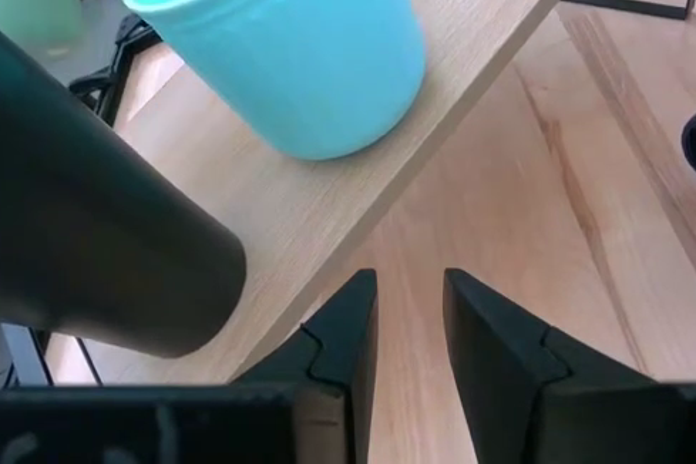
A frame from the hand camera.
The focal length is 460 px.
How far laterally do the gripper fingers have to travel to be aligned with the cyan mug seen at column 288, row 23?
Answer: About 1.3 in to the left.
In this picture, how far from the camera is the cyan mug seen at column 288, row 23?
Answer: I'd estimate 5.2 in.
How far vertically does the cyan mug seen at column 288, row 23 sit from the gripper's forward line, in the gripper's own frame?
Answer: Estimate: 2.4 in up.
